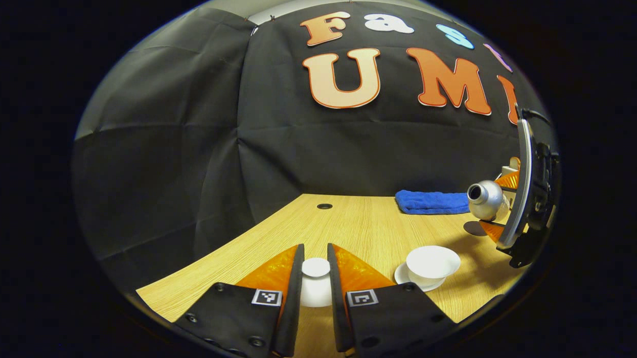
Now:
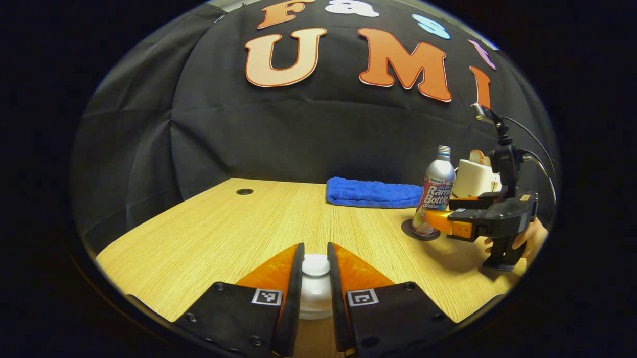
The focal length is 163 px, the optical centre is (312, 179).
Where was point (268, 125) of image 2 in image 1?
[342, 144]
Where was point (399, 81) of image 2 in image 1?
[450, 100]
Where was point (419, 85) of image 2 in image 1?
[466, 102]
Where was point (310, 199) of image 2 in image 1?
[386, 210]
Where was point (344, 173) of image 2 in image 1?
[410, 186]
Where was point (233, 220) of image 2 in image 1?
[331, 232]
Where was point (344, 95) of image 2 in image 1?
[407, 115]
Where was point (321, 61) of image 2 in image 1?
[383, 83]
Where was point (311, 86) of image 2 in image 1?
[377, 108]
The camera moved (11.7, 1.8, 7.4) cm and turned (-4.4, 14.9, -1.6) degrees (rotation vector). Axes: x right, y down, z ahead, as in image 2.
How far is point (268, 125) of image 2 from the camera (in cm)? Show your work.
In image 1: (342, 144)
Lens distortion: too large to triangulate
Depth by eye ≈ 54.0 cm
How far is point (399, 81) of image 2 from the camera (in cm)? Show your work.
In image 1: (450, 100)
Lens distortion: too large to triangulate
Depth by eye ≈ 40.6 cm
